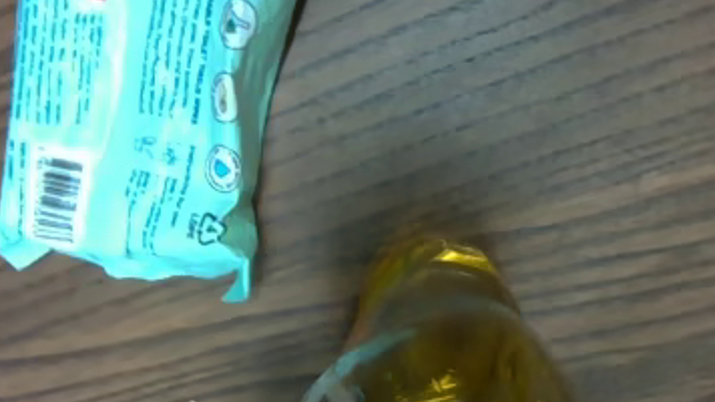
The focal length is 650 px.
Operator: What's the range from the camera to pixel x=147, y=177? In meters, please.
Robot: 0.186
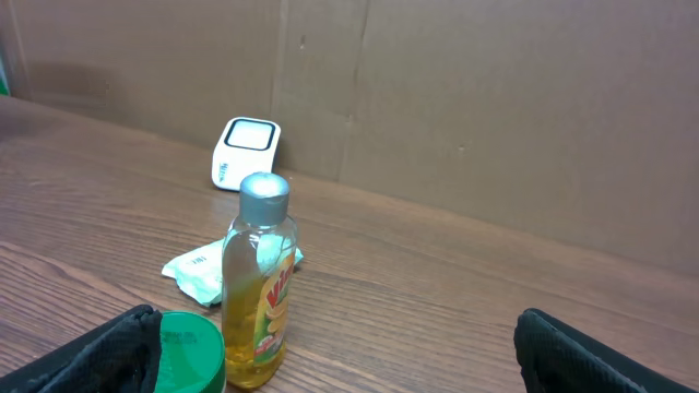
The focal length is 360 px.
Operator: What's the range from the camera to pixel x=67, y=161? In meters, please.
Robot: 0.556
